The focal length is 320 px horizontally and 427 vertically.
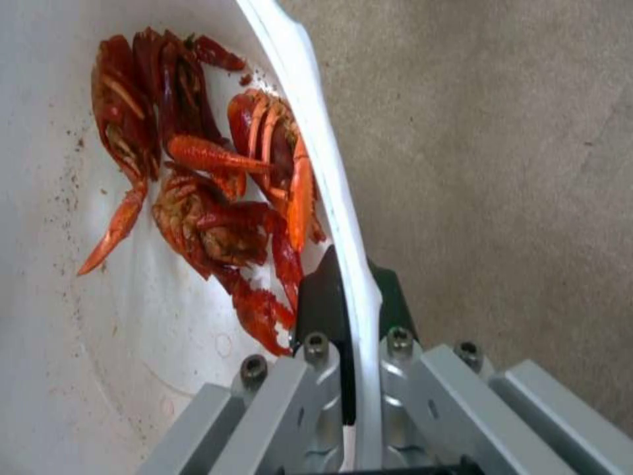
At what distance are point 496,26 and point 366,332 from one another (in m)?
0.690

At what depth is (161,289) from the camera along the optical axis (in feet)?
0.699

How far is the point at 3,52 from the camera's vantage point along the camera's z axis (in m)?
0.164

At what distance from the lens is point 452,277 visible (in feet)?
2.413

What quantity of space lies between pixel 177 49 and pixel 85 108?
69 mm

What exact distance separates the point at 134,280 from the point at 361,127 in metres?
0.608

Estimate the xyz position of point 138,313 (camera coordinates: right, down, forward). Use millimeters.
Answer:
(-120, 37, 215)

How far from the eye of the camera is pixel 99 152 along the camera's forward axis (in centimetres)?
19.8

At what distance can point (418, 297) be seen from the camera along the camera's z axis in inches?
30.54

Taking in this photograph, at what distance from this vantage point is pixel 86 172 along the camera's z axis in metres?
0.201

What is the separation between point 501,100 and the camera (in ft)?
2.063

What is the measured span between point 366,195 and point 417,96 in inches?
7.83

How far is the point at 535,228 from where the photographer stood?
647 millimetres

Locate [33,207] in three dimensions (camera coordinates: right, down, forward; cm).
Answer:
(-17.3, -1.5, 19.3)

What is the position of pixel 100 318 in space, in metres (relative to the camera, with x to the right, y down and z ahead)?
(-0.146, 0.040, 0.214)

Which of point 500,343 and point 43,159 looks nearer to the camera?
point 43,159

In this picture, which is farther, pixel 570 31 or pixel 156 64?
pixel 570 31

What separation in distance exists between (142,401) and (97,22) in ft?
0.574

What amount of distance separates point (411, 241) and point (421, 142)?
0.568ft

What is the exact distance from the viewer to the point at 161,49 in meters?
0.170

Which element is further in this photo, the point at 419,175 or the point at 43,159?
the point at 419,175
